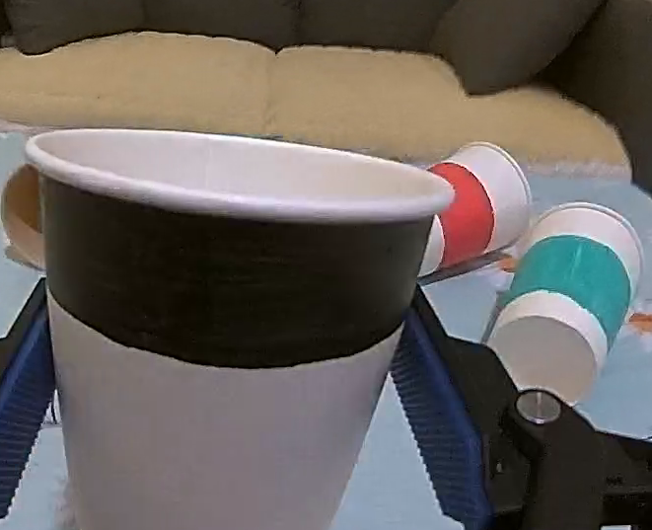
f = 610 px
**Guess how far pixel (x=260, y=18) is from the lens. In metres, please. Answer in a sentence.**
In camera coordinates, pixel (x=260, y=18) has a depth of 1.239 metres.

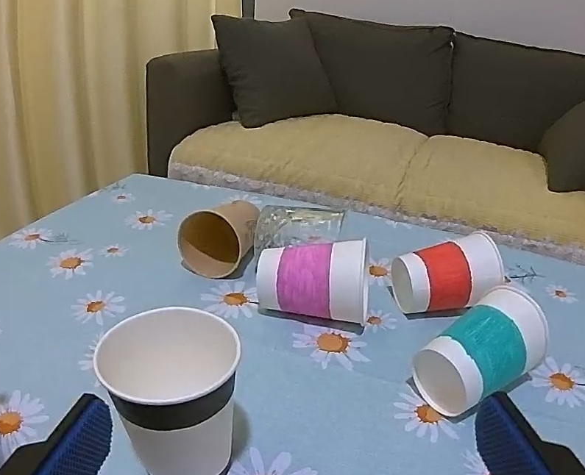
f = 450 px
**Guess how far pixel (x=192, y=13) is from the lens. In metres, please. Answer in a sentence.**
In camera coordinates, pixel (x=192, y=13) has a depth of 1.424 metres.

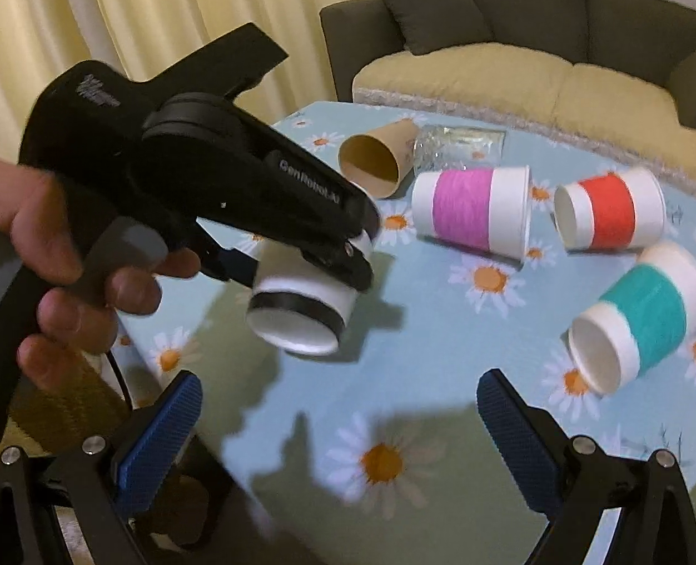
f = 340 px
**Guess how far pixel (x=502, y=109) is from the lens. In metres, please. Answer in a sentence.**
In camera coordinates, pixel (x=502, y=109) has a depth of 0.640 metres.

